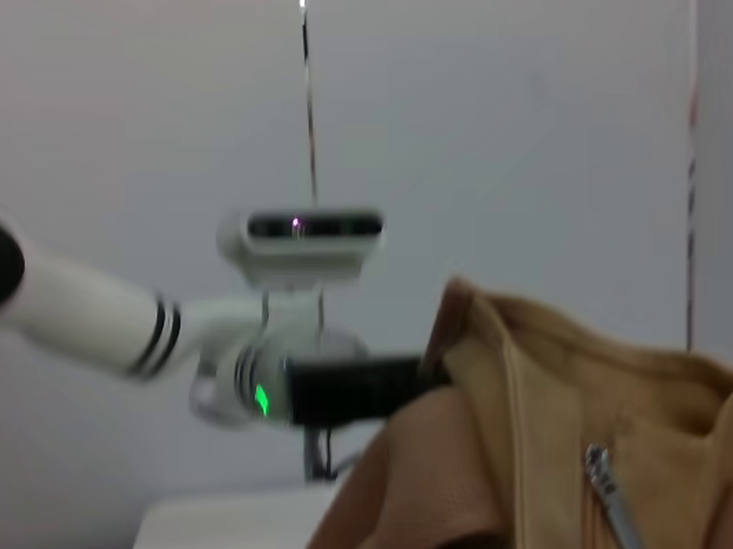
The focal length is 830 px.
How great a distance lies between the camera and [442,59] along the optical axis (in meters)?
0.879

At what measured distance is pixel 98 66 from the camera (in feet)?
2.709

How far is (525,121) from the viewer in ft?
2.954

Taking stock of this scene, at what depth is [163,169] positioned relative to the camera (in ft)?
2.772

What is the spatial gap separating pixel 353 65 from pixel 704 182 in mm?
409

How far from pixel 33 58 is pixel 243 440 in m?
0.429

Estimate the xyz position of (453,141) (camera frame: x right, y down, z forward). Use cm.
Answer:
(9.4, -14.3, 89.1)

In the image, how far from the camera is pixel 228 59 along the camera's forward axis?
2.767ft

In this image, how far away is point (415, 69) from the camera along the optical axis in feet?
2.871

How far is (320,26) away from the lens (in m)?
0.855

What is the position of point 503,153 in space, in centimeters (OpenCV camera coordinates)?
(14.9, -13.2, 90.1)

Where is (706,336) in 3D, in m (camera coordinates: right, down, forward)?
(0.387, 0.071, 0.943)

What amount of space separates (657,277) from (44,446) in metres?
0.679

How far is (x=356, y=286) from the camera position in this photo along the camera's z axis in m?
0.894

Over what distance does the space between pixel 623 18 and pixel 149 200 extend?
53.8 centimetres

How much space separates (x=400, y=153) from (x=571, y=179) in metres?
0.194

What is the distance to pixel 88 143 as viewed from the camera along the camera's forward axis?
32.74 inches

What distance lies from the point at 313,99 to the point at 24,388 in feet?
1.329
